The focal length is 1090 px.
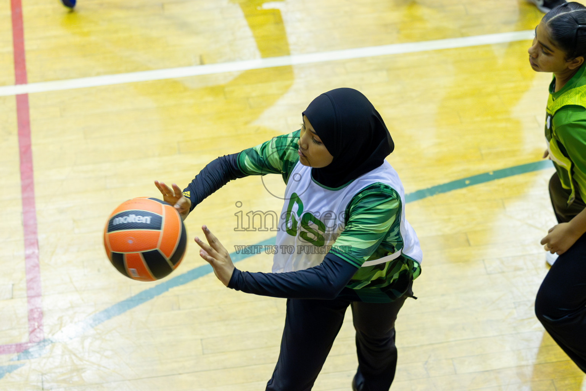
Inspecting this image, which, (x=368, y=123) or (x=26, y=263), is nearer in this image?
(x=368, y=123)

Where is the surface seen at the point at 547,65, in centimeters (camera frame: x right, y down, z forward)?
(132, -67, 563)

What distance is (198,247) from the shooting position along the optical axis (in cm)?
820

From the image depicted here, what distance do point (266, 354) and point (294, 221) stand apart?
2.19 m

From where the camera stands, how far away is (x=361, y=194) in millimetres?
4719

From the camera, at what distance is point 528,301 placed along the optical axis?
7.66 metres

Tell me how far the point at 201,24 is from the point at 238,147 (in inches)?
107

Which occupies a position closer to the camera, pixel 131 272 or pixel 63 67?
pixel 131 272

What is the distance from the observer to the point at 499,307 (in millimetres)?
7621

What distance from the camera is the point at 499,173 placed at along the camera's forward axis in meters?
9.16

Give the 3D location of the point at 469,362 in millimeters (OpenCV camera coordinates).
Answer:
(1152, 1089, 7105)

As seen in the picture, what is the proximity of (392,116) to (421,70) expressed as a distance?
1.07 metres

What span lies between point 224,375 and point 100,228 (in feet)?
6.66

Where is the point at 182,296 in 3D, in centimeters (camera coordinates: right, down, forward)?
(-78, 71, 771)

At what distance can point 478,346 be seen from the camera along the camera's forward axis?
7254mm

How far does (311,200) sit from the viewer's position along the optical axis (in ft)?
16.6

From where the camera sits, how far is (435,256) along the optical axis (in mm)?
8156

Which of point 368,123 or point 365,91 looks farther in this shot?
point 365,91

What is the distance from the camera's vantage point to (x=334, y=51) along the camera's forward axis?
37.0 feet

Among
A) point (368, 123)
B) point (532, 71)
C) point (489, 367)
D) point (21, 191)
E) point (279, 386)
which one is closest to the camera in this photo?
point (368, 123)

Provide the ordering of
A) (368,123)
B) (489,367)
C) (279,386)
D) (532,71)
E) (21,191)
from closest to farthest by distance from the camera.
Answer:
(368,123), (279,386), (489,367), (21,191), (532,71)

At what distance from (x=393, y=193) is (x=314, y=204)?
47cm

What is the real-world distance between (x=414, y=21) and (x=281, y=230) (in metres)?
6.95
